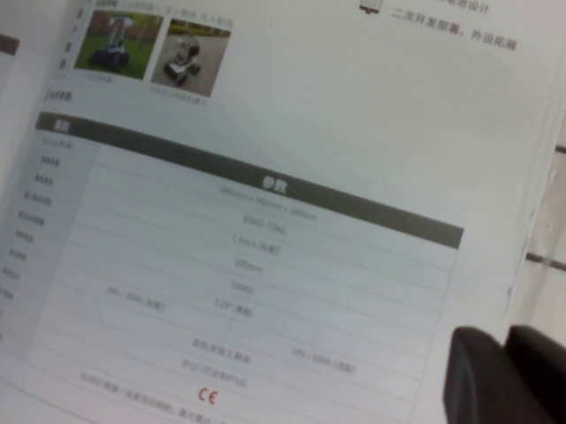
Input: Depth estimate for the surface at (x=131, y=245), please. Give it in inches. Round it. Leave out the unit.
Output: 8
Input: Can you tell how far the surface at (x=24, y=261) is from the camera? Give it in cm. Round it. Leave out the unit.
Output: 21
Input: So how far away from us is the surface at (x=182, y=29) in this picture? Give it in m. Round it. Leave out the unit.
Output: 0.21
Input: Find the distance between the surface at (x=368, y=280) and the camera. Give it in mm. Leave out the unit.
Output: 187
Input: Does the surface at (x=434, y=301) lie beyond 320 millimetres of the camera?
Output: no
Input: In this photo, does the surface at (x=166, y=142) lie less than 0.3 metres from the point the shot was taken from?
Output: yes
